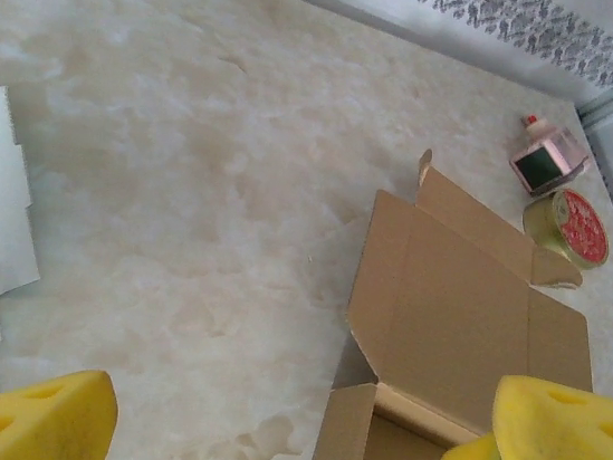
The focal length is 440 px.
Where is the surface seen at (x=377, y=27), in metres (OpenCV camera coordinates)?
(0.090, -0.254, 0.554)

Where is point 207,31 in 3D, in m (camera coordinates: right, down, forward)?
(-0.089, -0.177, 0.392)

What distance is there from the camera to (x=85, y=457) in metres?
0.082

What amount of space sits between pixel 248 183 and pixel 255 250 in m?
0.057

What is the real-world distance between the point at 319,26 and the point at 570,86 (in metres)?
0.470

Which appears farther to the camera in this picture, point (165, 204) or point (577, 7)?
point (577, 7)

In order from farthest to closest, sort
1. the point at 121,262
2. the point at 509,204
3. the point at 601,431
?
1. the point at 509,204
2. the point at 121,262
3. the point at 601,431

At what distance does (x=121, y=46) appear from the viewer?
34.3cm

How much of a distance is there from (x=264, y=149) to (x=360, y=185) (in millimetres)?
98

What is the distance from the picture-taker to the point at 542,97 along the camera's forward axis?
0.676 metres

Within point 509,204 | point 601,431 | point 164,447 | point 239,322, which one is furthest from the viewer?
point 509,204

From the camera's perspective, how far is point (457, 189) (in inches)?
15.53

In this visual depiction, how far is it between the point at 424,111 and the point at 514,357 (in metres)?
0.293

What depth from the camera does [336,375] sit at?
0.326 m

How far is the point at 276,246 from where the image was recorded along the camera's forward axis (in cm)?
34.3

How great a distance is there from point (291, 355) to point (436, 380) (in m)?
0.100

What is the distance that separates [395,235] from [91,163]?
0.716 feet

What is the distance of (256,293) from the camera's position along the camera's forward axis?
1.049ft

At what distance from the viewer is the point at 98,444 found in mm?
87

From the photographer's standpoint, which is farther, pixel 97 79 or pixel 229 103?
pixel 229 103

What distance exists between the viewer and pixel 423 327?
0.994ft

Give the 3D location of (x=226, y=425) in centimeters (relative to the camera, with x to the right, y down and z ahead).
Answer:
(-5.1, 12.4, 27.5)

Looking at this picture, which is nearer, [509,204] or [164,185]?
[164,185]
